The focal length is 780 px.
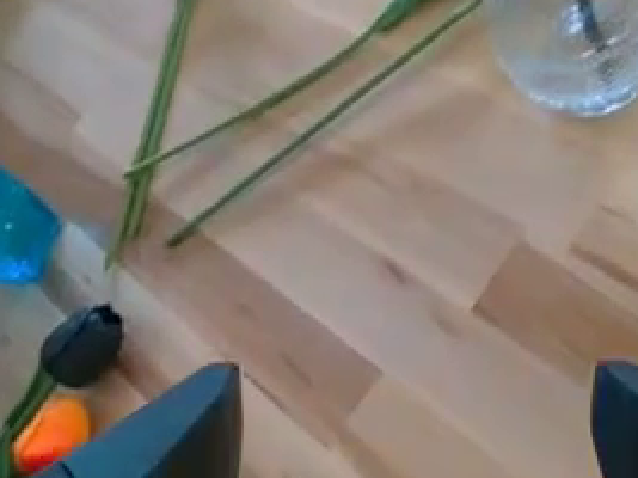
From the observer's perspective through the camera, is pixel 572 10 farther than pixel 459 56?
No

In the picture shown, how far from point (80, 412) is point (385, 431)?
16.9 centimetres

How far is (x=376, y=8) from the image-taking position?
42.3cm

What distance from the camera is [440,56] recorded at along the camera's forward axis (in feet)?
1.287

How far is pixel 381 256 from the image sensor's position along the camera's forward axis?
1.215 ft

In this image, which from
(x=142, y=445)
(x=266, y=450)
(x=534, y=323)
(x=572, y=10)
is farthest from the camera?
(x=266, y=450)

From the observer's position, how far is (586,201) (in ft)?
1.085

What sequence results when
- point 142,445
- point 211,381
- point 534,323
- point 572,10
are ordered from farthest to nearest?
1. point 534,323
2. point 572,10
3. point 211,381
4. point 142,445

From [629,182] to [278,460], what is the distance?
201 millimetres

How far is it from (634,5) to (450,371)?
0.165 metres

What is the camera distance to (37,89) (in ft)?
1.785

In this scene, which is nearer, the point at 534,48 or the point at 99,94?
the point at 534,48

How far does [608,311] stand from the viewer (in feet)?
1.022

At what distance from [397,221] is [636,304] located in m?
0.117

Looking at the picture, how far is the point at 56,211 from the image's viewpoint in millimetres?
492

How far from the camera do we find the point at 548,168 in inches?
13.56

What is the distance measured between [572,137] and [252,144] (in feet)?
0.575

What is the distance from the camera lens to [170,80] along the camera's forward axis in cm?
48.1

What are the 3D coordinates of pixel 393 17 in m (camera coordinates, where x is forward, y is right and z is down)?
(0.413, 0.040, -0.117)

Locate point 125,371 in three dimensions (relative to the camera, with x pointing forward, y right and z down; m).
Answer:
(0.423, -0.104, 0.072)

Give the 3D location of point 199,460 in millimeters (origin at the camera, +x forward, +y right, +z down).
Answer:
(84, -13, 24)

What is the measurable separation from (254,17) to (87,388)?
0.234 metres
